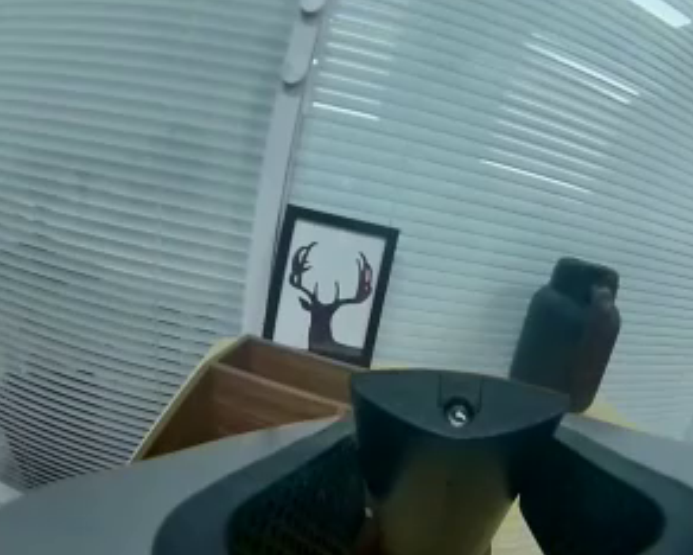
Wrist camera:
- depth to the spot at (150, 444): 19.8 centimeters
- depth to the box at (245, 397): 24.4 centimeters
